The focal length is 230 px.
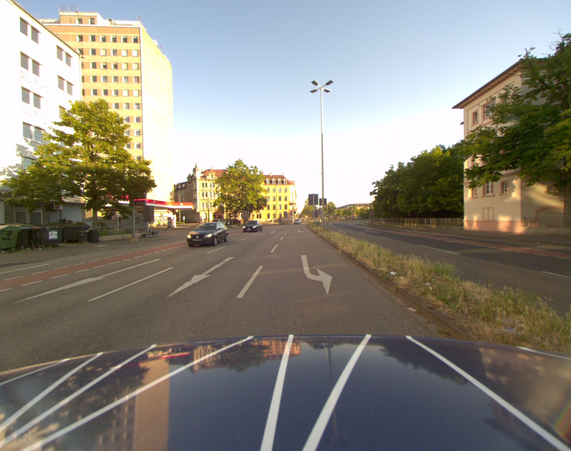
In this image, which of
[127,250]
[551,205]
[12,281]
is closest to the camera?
[12,281]

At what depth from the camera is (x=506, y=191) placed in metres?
18.4

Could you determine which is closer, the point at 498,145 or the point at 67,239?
the point at 498,145

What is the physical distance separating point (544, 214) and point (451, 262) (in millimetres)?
16455

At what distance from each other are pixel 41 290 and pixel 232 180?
4894 centimetres

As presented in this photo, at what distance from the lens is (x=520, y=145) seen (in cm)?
1463

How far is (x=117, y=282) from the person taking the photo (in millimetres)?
6656

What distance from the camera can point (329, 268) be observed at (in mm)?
7470

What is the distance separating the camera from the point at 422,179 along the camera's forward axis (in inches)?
1292

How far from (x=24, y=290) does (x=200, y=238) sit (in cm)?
743

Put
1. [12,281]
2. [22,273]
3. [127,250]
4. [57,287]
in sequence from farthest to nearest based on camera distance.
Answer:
1. [127,250]
2. [22,273]
3. [12,281]
4. [57,287]

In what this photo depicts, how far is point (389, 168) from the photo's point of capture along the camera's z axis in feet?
132

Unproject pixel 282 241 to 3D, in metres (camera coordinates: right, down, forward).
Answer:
(-0.18, 1.14, 16.34)

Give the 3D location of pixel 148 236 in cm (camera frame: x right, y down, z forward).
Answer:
(-1318, 102, 2245)

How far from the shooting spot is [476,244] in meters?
12.9

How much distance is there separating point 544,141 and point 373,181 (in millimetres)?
33529

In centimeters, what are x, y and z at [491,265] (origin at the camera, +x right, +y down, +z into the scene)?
(686, 131, 744)

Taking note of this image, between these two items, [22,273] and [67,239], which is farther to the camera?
[67,239]

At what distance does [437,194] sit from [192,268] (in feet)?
98.6

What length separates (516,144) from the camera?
16281mm

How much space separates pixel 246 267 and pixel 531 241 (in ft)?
57.4

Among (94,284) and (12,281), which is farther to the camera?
(12,281)

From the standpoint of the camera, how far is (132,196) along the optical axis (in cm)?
1827
